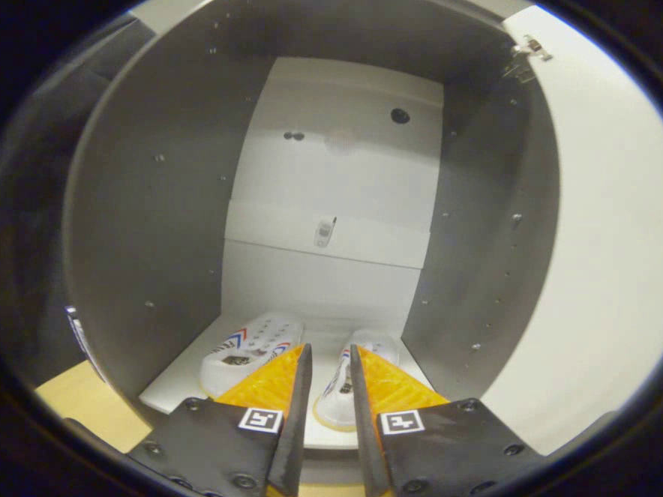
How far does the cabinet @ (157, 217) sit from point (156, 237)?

23mm

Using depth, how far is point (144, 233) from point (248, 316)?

281mm

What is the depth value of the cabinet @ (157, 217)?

195mm

